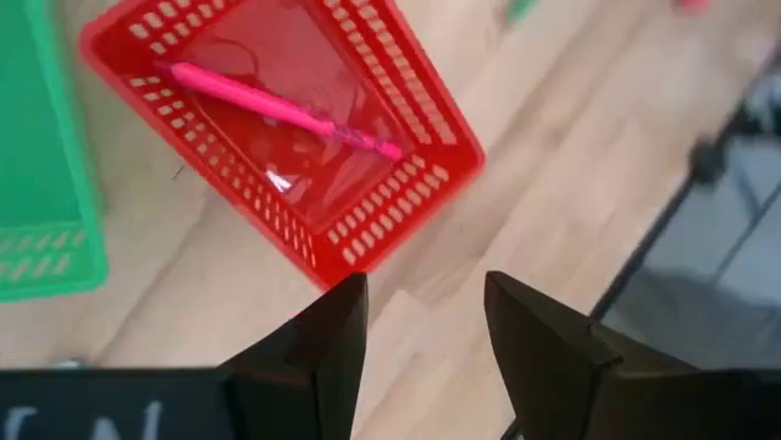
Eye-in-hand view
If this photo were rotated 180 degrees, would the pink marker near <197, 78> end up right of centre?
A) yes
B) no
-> A
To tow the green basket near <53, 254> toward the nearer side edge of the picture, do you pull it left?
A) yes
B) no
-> A
